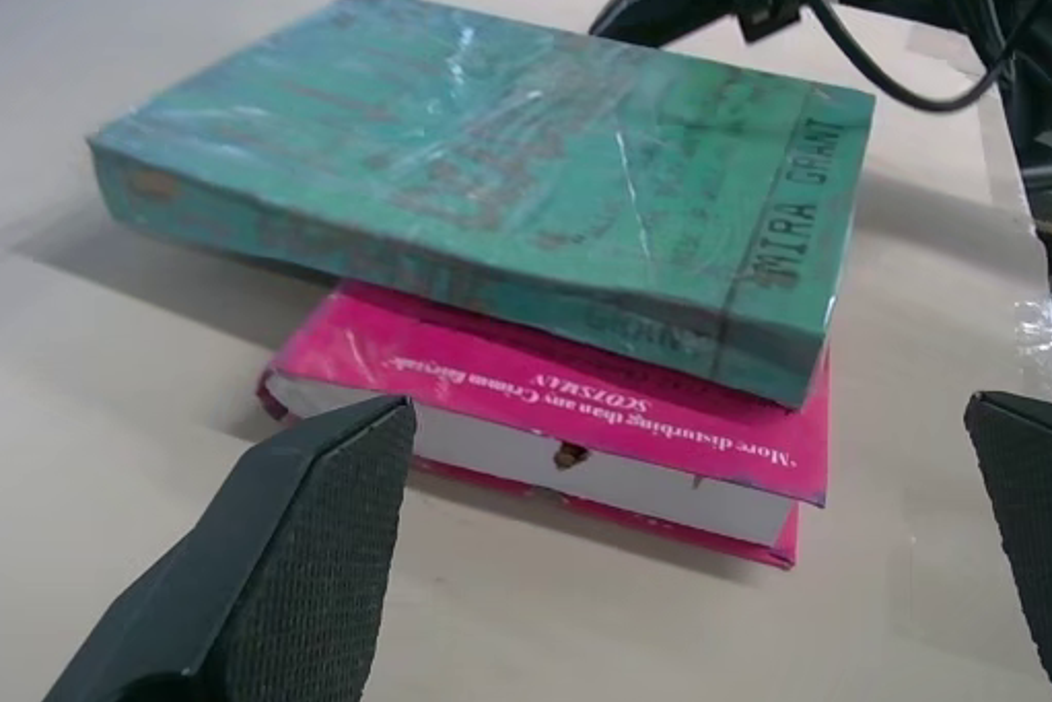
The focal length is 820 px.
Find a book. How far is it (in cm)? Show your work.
Location: (643, 202)
Edges: (159, 95), (843, 253)
Size in the image = √((843 - 159)² + (253 - 95)²) = 702 px
Actual size ≈ 22.2 cm
Distance = focal length × actual size / size in the image = 820 × 22.2 / 702 = 25.9 cm
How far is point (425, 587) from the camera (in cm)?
19.1
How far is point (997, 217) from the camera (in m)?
0.39
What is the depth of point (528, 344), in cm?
22.4
